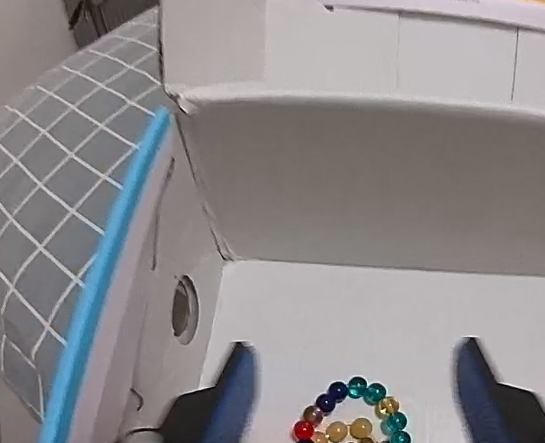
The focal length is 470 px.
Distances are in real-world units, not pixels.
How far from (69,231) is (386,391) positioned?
23.9cm

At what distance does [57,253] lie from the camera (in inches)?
12.14

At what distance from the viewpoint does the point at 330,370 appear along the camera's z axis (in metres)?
0.24

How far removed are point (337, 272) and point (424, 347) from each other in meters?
0.07

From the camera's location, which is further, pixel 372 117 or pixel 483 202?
pixel 483 202

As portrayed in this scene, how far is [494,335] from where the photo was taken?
235 millimetres

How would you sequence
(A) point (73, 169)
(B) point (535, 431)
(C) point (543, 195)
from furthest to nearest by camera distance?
1. (A) point (73, 169)
2. (C) point (543, 195)
3. (B) point (535, 431)

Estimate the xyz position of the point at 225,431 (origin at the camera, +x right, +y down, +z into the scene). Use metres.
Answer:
(-0.011, 0.043, 0.091)

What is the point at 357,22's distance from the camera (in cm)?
38.5

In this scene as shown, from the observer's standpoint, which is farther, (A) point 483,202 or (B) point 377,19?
(B) point 377,19

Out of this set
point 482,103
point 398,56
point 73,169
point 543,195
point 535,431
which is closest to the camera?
point 535,431

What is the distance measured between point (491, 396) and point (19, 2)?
936 millimetres

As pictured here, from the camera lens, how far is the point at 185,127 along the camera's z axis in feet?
0.68

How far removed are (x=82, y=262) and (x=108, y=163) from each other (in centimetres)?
9.1

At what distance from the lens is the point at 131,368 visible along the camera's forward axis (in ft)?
0.54

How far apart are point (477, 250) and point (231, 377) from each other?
0.19m

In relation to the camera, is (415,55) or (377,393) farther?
(415,55)

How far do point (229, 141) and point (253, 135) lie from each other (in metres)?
0.01

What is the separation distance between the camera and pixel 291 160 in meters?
0.22

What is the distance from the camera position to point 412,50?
1.255 feet

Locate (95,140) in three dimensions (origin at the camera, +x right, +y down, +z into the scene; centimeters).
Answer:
(-15.2, -6.8, 37.5)

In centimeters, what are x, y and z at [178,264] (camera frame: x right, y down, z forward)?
(-4.5, 2.0, 21.8)

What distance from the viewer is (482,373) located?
9.2 centimetres
